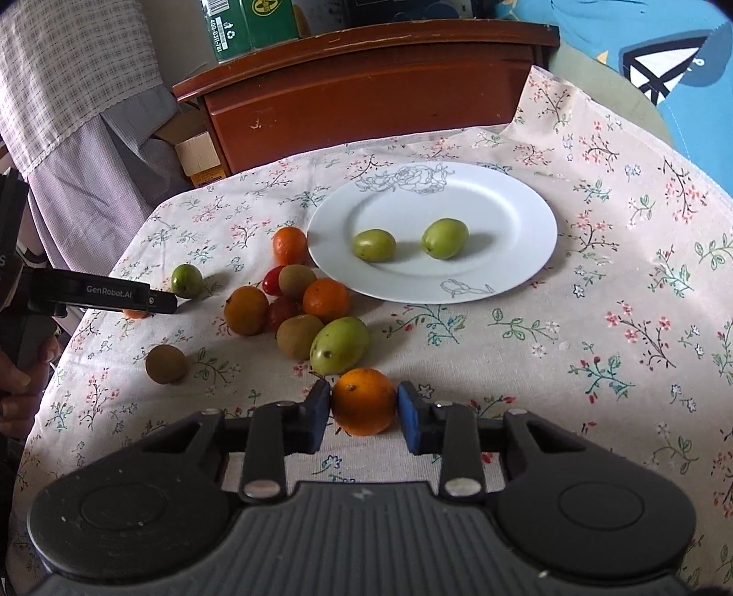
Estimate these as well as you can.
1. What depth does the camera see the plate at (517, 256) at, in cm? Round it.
22 cm
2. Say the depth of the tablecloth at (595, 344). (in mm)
173 mm
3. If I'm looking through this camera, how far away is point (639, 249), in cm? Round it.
22 cm
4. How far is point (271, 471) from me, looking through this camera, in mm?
63 mm
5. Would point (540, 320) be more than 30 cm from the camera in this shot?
No
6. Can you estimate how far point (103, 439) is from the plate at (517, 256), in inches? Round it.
13 in
